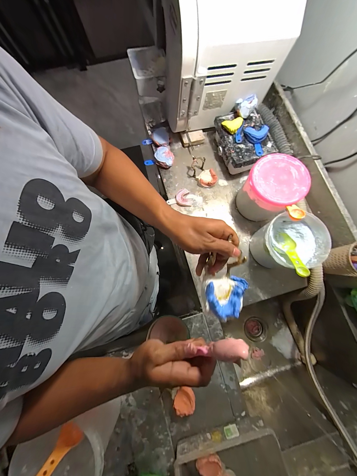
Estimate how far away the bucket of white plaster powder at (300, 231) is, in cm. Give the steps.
Endpoints: (249, 244), (331, 244)
Actual span ~ 26.1 cm
Span in the image = 331 - 249 = 82 px
Focal length ~ 170 px
Depth = focal length * actual span / span in the image = 170 * 26.1 / 82 = 54.1 cm
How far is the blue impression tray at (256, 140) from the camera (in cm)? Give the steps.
Endpoints: (261, 125), (261, 156)
Actual span ~ 10.6 cm
Span in the image = 156 - 125 = 31 px
Depth = focal length * actual span / span in the image = 170 * 10.6 / 31 = 58.1 cm
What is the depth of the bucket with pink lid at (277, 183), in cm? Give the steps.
Endpoints: (238, 190), (309, 190)
Actual span ~ 23.5 cm
Span in the image = 309 - 238 = 71 px
Depth = focal length * actual span / span in the image = 170 * 23.5 / 71 = 56.3 cm
